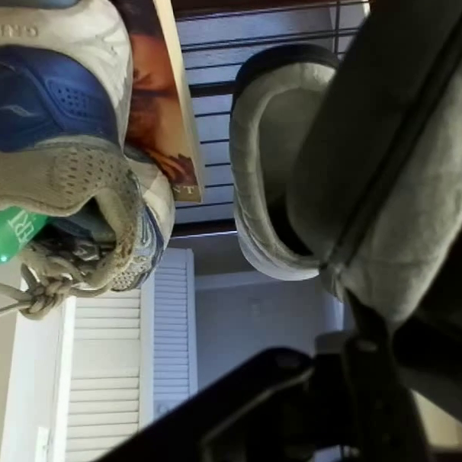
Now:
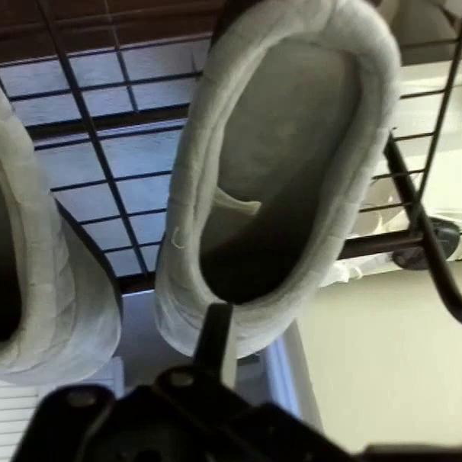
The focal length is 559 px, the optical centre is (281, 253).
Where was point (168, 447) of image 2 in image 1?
on the gripper
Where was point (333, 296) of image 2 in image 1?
hidden
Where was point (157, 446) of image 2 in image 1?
on the gripper
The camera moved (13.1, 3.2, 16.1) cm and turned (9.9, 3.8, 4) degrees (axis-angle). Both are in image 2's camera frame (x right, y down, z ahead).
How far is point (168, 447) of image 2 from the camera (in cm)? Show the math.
Match in image 1: it moves with the camera, so can't triangulate
Estimated depth ≈ 11.4 cm
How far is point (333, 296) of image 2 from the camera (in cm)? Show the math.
Match in image 1: hidden, so can't triangulate
Estimated depth ≈ 116.2 cm
